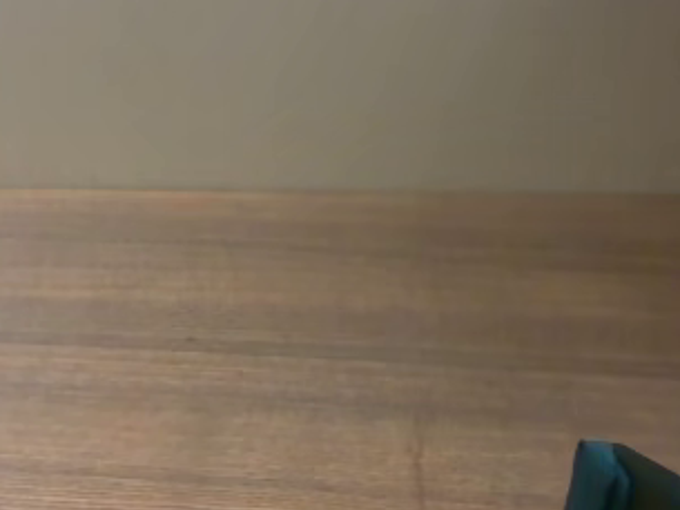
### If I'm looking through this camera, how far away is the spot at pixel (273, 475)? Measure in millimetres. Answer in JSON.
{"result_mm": 346}

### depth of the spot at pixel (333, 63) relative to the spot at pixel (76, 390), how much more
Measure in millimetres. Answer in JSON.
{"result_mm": 198}

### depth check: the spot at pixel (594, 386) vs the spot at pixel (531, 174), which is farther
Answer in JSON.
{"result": "spot at pixel (531, 174)"}

